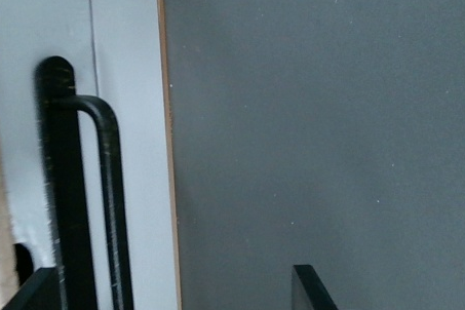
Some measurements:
The sideways and vertical offset from the gripper's axis to the handle at pixel <81, 230> is 6cm to the left and 1cm up.
Ignoring sideways offset, the handle at pixel <81, 230> is ahead of the fingertips along the tool axis by 6cm.
